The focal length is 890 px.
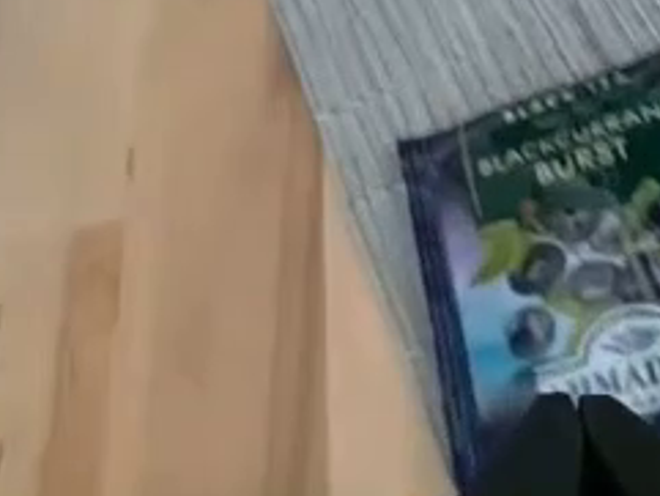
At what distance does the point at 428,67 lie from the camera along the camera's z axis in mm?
179

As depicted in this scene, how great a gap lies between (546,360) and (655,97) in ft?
0.173

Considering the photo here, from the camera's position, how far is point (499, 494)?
0.074 metres

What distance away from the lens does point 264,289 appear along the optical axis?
171 mm

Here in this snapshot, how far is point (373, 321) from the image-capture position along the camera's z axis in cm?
15.9

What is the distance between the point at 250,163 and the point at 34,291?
0.051 metres

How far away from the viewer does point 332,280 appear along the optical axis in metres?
0.166

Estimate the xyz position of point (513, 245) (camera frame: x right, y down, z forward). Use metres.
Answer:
(0.032, 0.000, 0.153)

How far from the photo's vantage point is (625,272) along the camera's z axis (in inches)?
5.60

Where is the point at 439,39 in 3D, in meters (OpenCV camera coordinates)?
(0.023, -0.042, 0.180)

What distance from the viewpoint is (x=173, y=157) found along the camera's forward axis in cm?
19.5

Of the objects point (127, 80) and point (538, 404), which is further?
point (127, 80)

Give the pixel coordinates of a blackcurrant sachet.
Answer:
(625,248)

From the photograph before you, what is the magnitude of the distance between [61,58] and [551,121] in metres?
0.121

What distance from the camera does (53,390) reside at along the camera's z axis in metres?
0.181

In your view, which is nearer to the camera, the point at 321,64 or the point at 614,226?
the point at 614,226

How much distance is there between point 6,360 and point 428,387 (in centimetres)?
8.9
